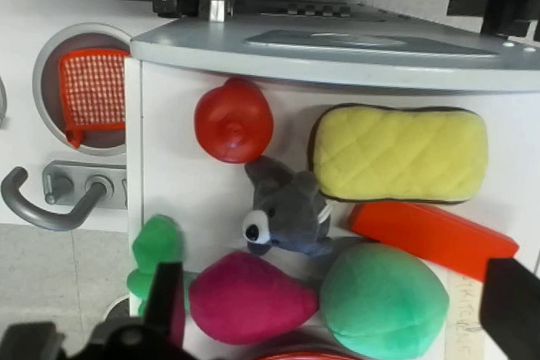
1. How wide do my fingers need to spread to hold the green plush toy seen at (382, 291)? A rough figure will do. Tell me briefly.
It measures about 6 cm.
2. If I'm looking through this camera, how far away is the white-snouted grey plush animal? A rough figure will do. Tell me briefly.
It's about 28 cm away.
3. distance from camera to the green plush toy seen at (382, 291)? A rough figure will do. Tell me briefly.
Roughly 29 cm from the viewpoint.
